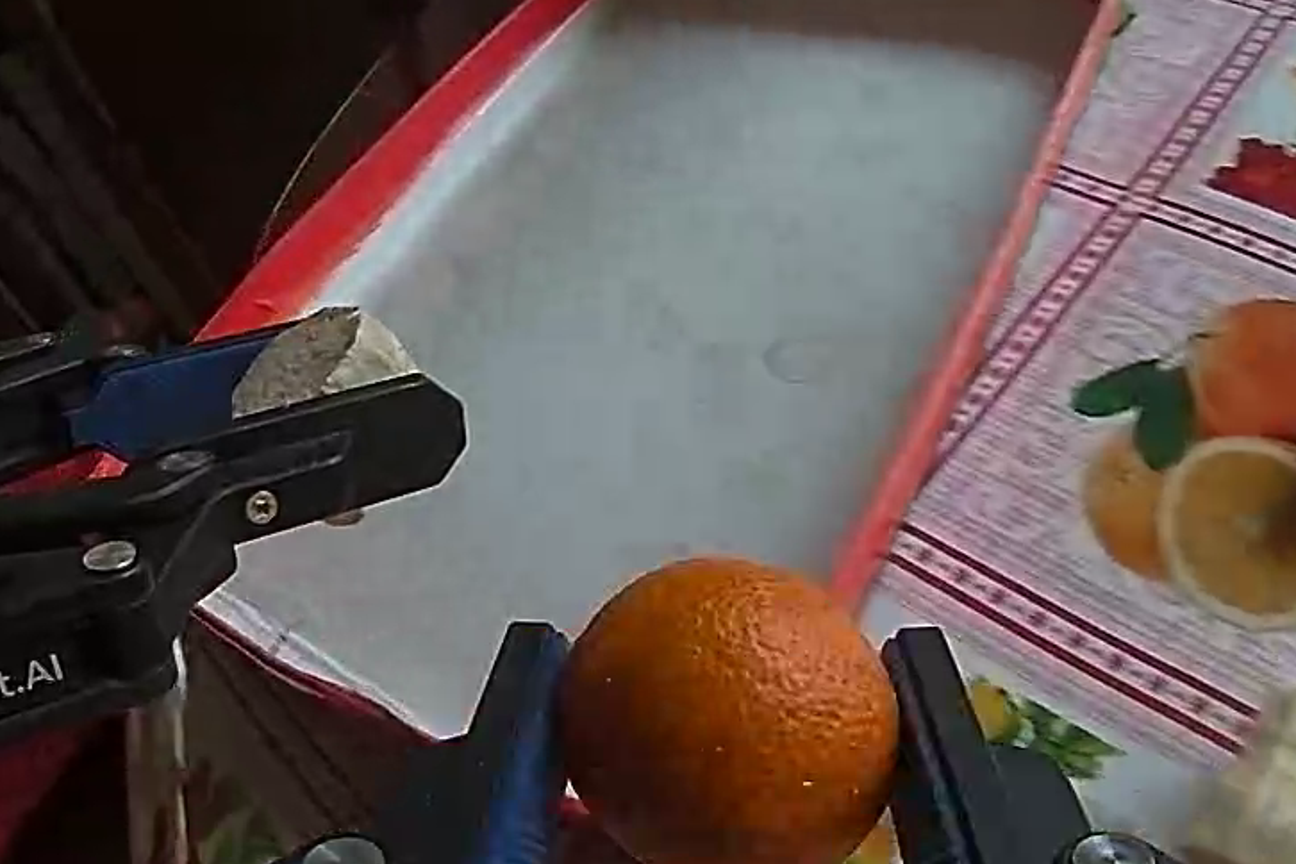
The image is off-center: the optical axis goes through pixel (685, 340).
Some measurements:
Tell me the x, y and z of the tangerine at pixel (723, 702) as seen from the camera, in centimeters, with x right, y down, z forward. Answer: (0.1, 3.0, 9.7)
